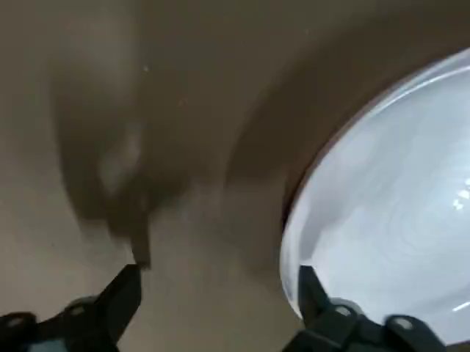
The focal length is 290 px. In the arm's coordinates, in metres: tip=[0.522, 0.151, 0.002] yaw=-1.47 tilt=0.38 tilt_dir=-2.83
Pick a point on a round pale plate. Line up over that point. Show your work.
Round pale plate: at (382, 219)
Spot straight below the gripper: (220, 262)
Error right in the image ≈ 0.084 m
Error up in the image ≈ 0.030 m
Image right, in the arm's axes = (cos(yaw), sin(yaw)) = (cos(-1.47), sin(-1.47)) = (0.101, -0.995)
Image up, in the arm's axes = (-sin(yaw), cos(yaw)) = (0.995, 0.101)
Move = error right · image right + error up · image up = 0.084 · (0.101, -0.995) + 0.030 · (0.995, 0.101) = (0.038, -0.081) m
New position = tip + move = (0.522, 0.151) + (0.038, -0.081) = (0.560, 0.070) m
Length of the move = √(0.038² + (-0.081)²) = 0.089 m
Lined up before moving (within 0.02 m)? 0.089 ≥ 0.02, so no
